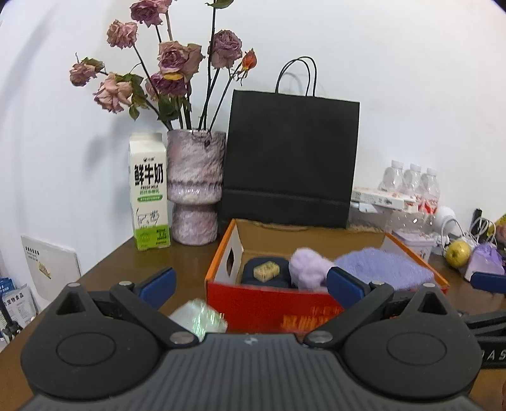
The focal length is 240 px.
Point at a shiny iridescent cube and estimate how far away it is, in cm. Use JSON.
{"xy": [199, 318], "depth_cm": 20.3}
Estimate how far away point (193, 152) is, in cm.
42.6
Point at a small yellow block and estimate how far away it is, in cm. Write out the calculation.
Pixel: (267, 270)
Opposite edges: (254, 277), (278, 265)
Size in the image = √((278 − 254)² + (277 − 265)²) = 27 px
Physical size ≈ 3.8 cm
Distance = focal length × physical size / size in the image = 240 × 3.8 / 27 = 33.8 cm
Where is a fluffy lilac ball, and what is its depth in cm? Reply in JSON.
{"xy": [308, 269], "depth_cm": 27.7}
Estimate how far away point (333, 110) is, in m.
0.398
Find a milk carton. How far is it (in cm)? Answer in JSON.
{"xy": [149, 193], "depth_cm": 42.2}
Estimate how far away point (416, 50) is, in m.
0.421
